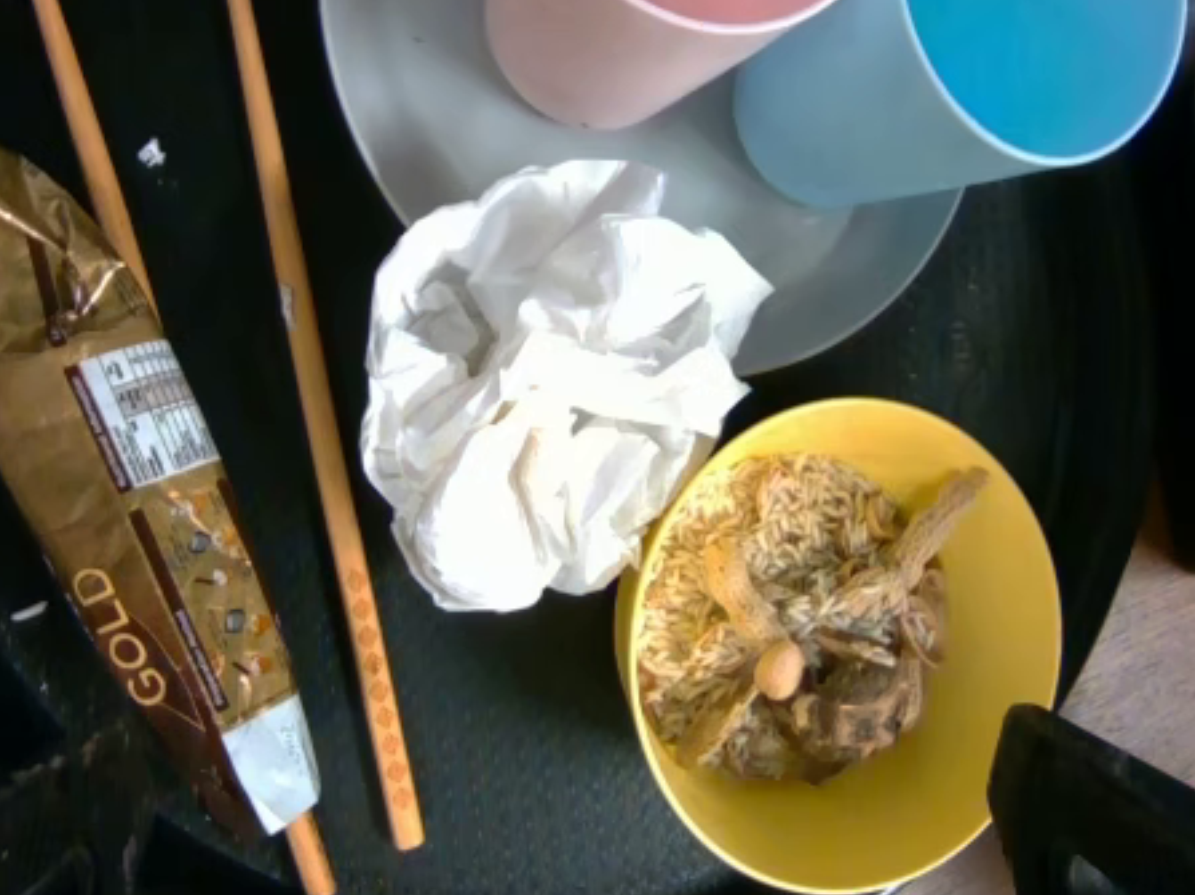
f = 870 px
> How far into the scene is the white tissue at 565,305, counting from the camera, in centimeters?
Approx. 18.4 cm.
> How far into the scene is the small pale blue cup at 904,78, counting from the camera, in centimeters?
Approx. 17.1 cm.
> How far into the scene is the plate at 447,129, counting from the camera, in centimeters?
Approx. 22.4 cm.
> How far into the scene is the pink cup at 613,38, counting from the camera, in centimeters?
Approx. 16.9 cm.
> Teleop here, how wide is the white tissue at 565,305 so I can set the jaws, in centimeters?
Approx. 7.8 cm.
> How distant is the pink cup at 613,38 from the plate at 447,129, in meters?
Approx. 0.068 m.
